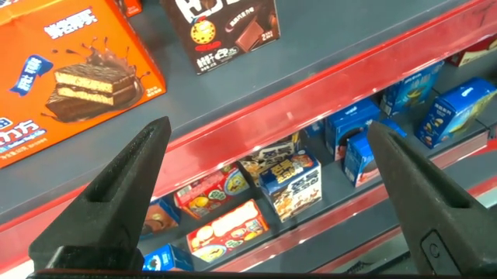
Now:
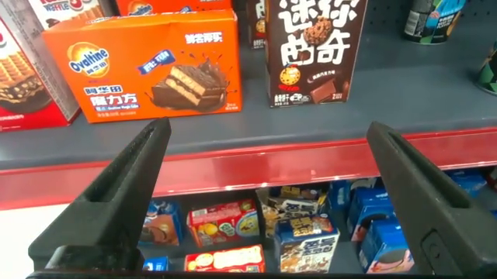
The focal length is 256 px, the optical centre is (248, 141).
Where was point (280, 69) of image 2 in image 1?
[188, 28]
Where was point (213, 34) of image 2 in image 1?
[80, 15]
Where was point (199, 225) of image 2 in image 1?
[189, 202]
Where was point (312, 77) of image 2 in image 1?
[230, 25]
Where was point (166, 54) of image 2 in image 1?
[36, 61]
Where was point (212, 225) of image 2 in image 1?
[201, 197]
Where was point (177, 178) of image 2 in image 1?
hidden
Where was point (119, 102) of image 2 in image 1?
[18, 135]
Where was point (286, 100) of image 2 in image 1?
[211, 61]
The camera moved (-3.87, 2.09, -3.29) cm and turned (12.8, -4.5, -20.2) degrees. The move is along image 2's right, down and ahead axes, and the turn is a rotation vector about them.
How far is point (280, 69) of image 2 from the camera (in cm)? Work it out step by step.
Match in image 1: (188, 28)
Lens distortion: small
Without the rotation = (188, 28) rotated by (-12.8, 4.5, 20.2) degrees = (242, 82)
Disparity in x = 242 - 280 = -38 px
Pixels from centre = 242 - 248 = -6 px
Depth = (focal length * move right - pixels from centre * move ahead) / disparity = (256 * (-3.87) - (-6) * (-3.29)) / (-38) = (-990.72 - 19.74) / (-38) = -1010.46 / (-38) = 26.6 cm
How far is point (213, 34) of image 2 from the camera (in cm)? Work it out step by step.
Match in image 1: (80, 15)
Lens distortion: small
Without the rotation = (80, 15) rotated by (-12.8, 4.5, 20.2) degrees = (158, 43)
Disparity in x = 158 - 213 = -55 px
Pixels from centre = 158 - 248 = -90 px
Depth = (focal length * move right - pixels from centre * move ahead) / disparity = (256 * (-3.87) - (-90) * (-3.29)) / (-55) = (-990.72 - 296.1) / (-55) = -1286.82 / (-55) = 23.4 cm
